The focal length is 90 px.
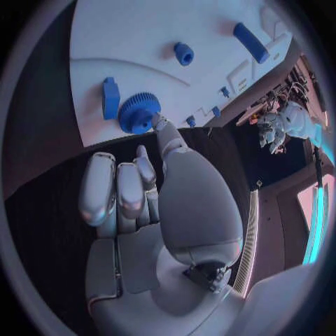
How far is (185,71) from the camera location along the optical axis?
8.8 cm

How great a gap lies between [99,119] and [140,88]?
0.057 meters

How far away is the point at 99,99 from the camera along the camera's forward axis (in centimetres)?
7.1

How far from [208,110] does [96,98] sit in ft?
0.883

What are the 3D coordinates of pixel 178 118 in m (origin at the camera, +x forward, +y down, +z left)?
(0.199, -0.089, -0.029)

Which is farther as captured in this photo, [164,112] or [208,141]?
[208,141]

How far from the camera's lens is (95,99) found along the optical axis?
67mm

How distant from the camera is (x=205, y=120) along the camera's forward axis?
30.2cm

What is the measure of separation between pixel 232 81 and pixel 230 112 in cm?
29.4

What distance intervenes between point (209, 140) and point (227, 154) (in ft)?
1.746

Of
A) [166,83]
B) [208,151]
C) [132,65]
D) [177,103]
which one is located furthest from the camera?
[208,151]

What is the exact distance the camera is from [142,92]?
0.097 meters

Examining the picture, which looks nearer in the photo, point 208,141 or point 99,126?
point 99,126

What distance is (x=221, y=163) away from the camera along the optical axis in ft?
3.679

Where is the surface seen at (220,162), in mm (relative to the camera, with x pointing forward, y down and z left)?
(1101, -53, -707)

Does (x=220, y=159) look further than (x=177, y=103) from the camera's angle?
Yes

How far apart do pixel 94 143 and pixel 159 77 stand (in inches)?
4.72

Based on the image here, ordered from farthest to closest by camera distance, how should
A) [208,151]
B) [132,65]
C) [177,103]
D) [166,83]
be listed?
[208,151]
[177,103]
[166,83]
[132,65]

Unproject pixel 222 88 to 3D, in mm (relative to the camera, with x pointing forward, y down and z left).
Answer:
(155, -139, -123)

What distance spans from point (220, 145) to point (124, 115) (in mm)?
1538

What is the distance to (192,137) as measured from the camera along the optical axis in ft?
2.974

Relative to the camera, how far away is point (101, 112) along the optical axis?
0.086m

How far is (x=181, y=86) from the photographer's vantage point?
11.3 cm
